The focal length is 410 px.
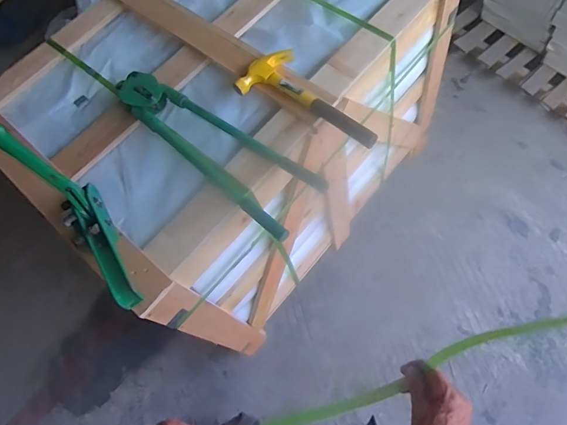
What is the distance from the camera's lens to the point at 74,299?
169.2 centimetres

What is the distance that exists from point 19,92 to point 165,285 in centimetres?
68.9

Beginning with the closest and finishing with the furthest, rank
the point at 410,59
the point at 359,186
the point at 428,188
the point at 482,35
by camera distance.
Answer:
the point at 410,59 → the point at 359,186 → the point at 428,188 → the point at 482,35

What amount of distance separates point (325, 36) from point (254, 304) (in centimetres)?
73.0

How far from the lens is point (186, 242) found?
0.755 meters

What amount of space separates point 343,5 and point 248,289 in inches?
29.67

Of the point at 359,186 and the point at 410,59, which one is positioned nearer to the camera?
the point at 410,59

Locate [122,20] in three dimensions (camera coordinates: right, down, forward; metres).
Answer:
(-0.416, -0.500, 1.090)

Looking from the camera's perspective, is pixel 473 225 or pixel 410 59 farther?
pixel 473 225

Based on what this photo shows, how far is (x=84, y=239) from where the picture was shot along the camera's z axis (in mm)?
752

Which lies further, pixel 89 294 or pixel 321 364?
pixel 89 294

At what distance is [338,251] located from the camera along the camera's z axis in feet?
5.015

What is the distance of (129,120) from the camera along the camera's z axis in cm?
94.4

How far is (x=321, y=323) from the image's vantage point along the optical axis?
148.0cm

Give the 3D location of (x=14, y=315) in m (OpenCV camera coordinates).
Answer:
(-1.166, 0.450, 1.853)

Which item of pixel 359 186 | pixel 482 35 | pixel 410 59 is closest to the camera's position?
pixel 410 59

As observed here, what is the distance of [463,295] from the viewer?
4.520 feet

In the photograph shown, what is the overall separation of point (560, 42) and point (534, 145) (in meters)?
0.422

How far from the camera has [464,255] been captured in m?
1.435

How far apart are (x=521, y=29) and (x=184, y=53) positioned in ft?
4.914

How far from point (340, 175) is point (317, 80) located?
0.301m

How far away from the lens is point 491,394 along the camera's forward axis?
50.42 inches

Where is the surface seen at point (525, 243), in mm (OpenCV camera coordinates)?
(882, 115, 1425)
